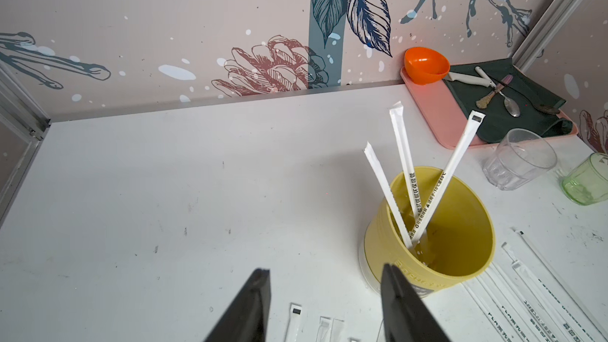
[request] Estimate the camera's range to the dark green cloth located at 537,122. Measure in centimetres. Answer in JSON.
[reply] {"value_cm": 61.1}
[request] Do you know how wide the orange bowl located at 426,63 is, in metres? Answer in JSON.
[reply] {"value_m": 0.121}
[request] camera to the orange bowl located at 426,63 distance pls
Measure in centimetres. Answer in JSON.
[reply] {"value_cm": 65.9}
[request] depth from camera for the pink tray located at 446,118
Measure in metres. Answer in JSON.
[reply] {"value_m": 0.588}
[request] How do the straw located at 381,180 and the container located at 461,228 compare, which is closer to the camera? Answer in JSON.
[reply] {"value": "straw"}
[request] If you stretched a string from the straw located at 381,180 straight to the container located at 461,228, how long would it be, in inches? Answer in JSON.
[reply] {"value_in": 5.5}
